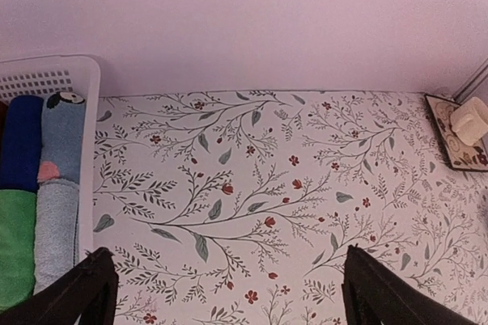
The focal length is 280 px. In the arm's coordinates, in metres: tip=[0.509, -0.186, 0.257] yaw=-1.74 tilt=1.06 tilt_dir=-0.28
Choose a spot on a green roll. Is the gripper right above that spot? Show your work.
Green roll: pixel (9, 223)
Spot straight below the gripper: (191, 284)
Offset right in the image ≈ -0.214 m
Offset up in the image ≈ 0.030 m
Image right, in the arm's axes = (cos(yaw), sin(yaw)) = (cos(-1.74), sin(-1.74)) = (-0.168, -0.986)
Image up, in the arm's axes = (-sin(yaw), cos(yaw)) = (0.986, -0.168)
Move = offset right × image right + offset up × image up = -0.214 × (-0.168, -0.986) + 0.030 × (0.986, -0.168) = (0.066, 0.206) m
Target = tip + move = (0.509, -0.186) + (0.066, 0.206) = (0.575, 0.020) m
Distance to move = √(0.066² + 0.206²) = 0.216 m
Lined up (within 0.02 m)? 0.216 ≥ 0.02, so no
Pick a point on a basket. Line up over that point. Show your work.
Basket: pixel (43, 76)
Spot straight below the gripper: (191, 284)
Offset right in the image ≈ -0.231 m
Offset up in the image ≈ 0.227 m
Image right, in the arm's axes = (cos(yaw), sin(yaw)) = (cos(-1.74), sin(-1.74)) = (-0.168, -0.986)
Image up, in the arm's axes = (-sin(yaw), cos(yaw)) = (0.986, -0.168)
Move = offset right × image right + offset up × image up = -0.231 × (-0.168, -0.986) + 0.227 × (0.986, -0.168) = (0.263, 0.190) m
Target = tip + move = (0.509, -0.186) + (0.263, 0.190) = (0.772, 0.004) m
Distance to move = √(0.263² + 0.190²) = 0.324 m
Already lined up (within 0.02 m)? 0.324 ≥ 0.02, so no
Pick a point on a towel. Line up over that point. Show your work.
Towel: pixel (18, 169)
Spot straight below the gripper: (191, 284)
Offset right in the image ≈ -0.231 m
Offset up in the image ≈ 0.101 m
Image right, in the arm's axes = (cos(yaw), sin(yaw)) = (cos(-1.74), sin(-1.74)) = (-0.168, -0.986)
Image up, in the arm's axes = (-sin(yaw), cos(yaw)) = (0.986, -0.168)
Move = offset right × image right + offset up × image up = -0.231 × (-0.168, -0.986) + 0.101 × (0.986, -0.168) = (0.138, 0.211) m
Target = tip + move = (0.509, -0.186) + (0.138, 0.211) = (0.647, 0.025) m
Distance to move = √(0.138² + 0.211²) = 0.252 m
Already lined up (within 0.02 m)? 0.252 ≥ 0.02, so no
